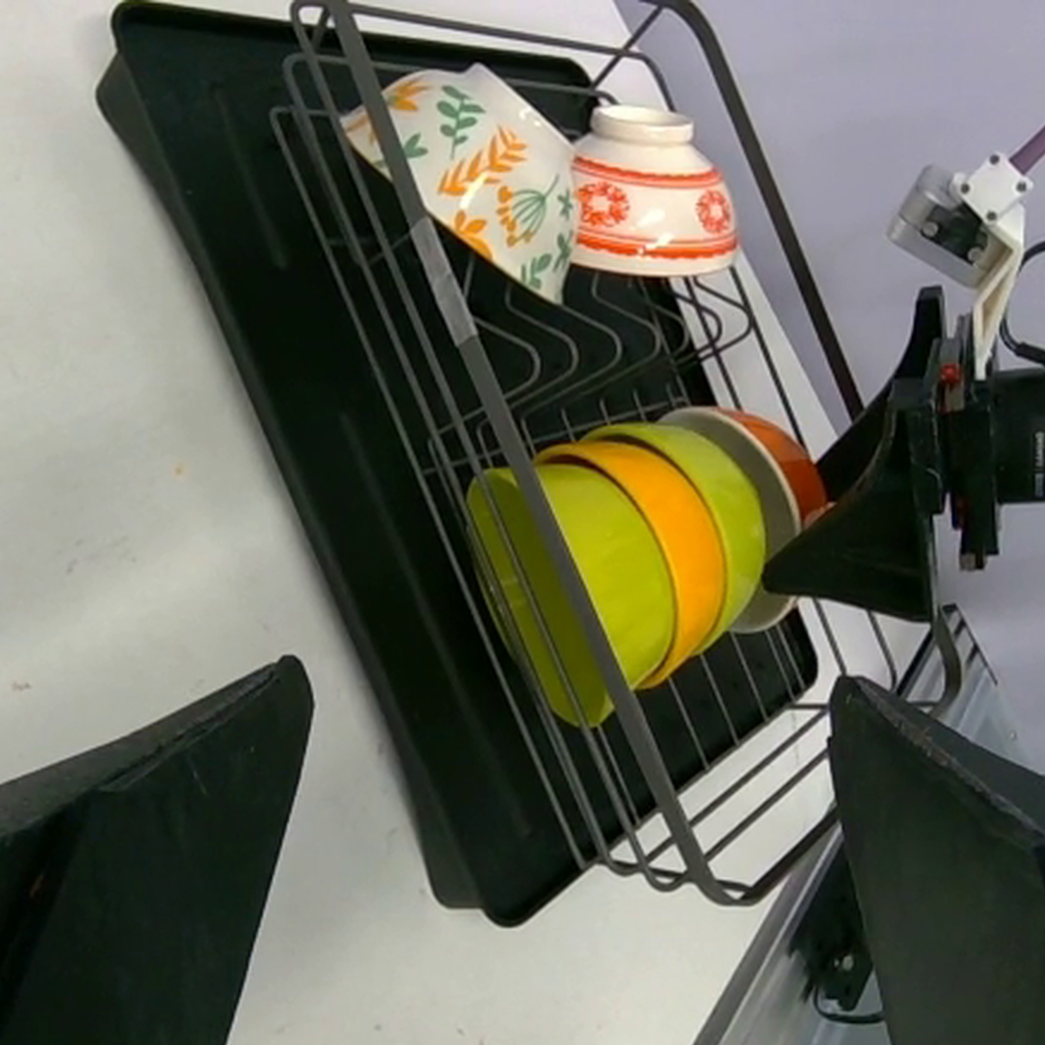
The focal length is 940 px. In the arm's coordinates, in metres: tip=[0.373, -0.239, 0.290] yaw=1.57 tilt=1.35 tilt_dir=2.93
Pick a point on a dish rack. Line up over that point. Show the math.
Dish rack: at (489, 371)
Going straight down, the gripper lands at: (84, 831)
Offset right in the picture: about 0.062 m
Offset up in the picture: about 0.150 m
Picture right, in the arm's axes = (cos(yaw), sin(yaw)) = (cos(1.57), sin(1.57)) = (0.001, 1.000)
Picture up, in the arm's axes = (-sin(yaw), cos(yaw)) = (-1.000, 0.001)
Move = offset right * picture right + offset up * picture up = 0.062 * (0.001, 1.000) + 0.150 * (-1.000, 0.001) = (-0.150, 0.062) m
Target = tip + move = (0.373, -0.239) + (-0.150, 0.062) = (0.223, -0.177) m
Distance to move = sqrt((-0.150)^2 + 0.062^2) = 0.162 m
Lined up before moving (within 0.02 m)? 0.162 >= 0.02, so no
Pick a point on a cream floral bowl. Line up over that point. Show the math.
Cream floral bowl: at (489, 156)
Going straight down, the gripper lands at: (84, 831)
Offset right in the picture: about 0.054 m
Offset up in the picture: about 0.243 m
Picture right, in the arm's axes = (cos(yaw), sin(yaw)) = (cos(1.57), sin(1.57)) = (0.001, 1.000)
Picture up, in the arm's axes = (-sin(yaw), cos(yaw)) = (-1.000, 0.001)
Move = offset right * picture right + offset up * picture up = 0.054 * (0.001, 1.000) + 0.243 * (-1.000, 0.001) = (-0.243, 0.054) m
Target = tip + move = (0.373, -0.239) + (-0.243, 0.054) = (0.130, -0.185) m
Distance to move = sqrt((-0.243)^2 + 0.054^2) = 0.249 m
Lined up before moving (within 0.02 m)? 0.249 >= 0.02, so no
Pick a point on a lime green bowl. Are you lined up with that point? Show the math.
Lime green bowl: at (728, 491)
Going straight down, the gripper lands at: (84, 831)
Offset right in the picture: about 0.182 m
Offset up in the picture: about 0.143 m
Picture right, in the arm's axes = (cos(yaw), sin(yaw)) = (cos(1.57), sin(1.57)) = (0.001, 1.000)
Picture up, in the arm's axes = (-sin(yaw), cos(yaw)) = (-1.000, 0.001)
Move = offset right * picture right + offset up * picture up = 0.182 * (0.001, 1.000) + 0.143 * (-1.000, 0.001) = (-0.143, 0.182) m
Target = tip + move = (0.373, -0.239) + (-0.143, 0.182) = (0.230, -0.057) m
Distance to move = sqrt((-0.143)^2 + 0.182^2) = 0.231 m
Lined up (within 0.02 m)? 0.231 >= 0.02, so no
